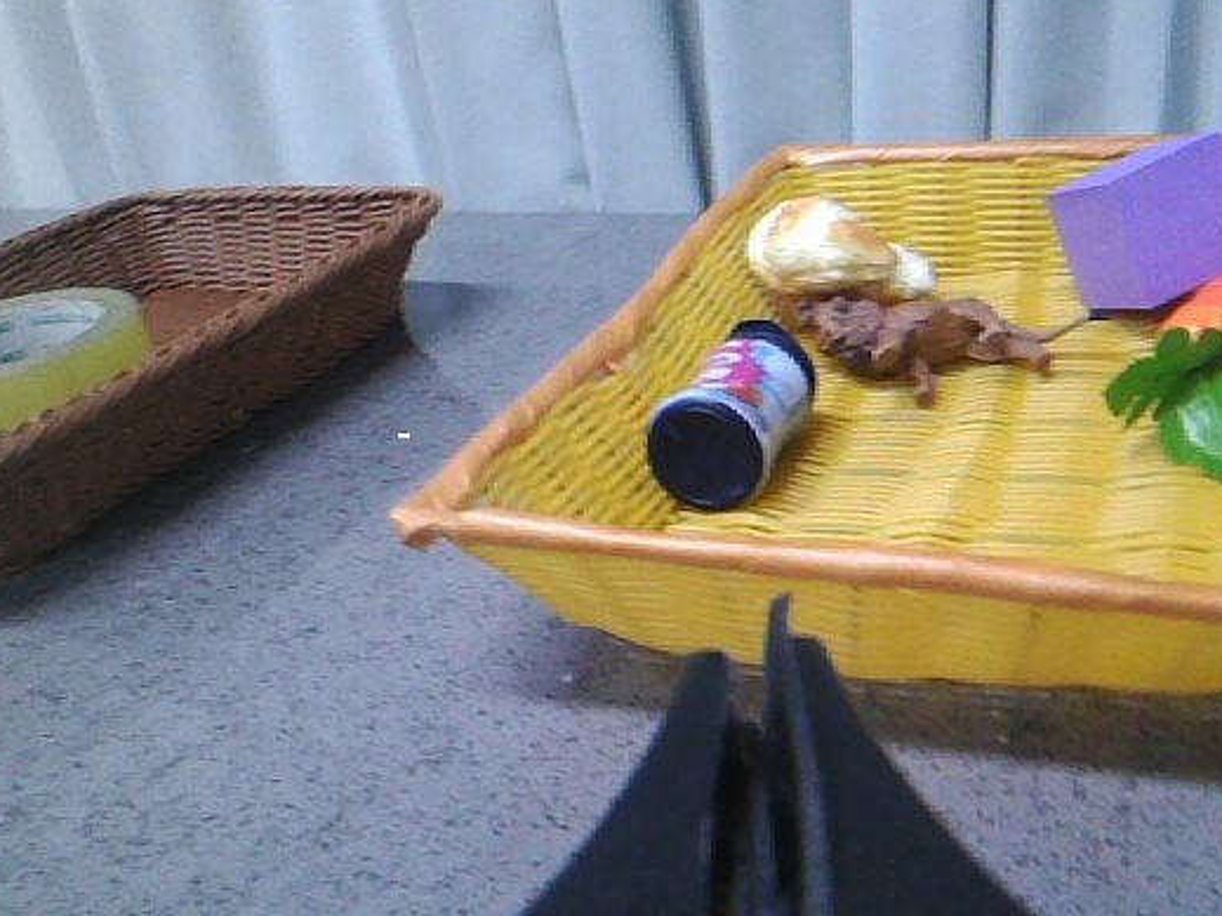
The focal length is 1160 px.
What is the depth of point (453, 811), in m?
0.33
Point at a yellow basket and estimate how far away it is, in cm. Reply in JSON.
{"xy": [980, 585], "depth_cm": 28.4}
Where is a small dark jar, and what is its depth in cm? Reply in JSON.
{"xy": [731, 417], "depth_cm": 41.7}
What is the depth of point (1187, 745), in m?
0.32
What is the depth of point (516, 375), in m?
0.59
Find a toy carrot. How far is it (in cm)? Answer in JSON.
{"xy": [1216, 340], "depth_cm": 44.0}
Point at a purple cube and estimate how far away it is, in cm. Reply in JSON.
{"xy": [1154, 220], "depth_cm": 50.6}
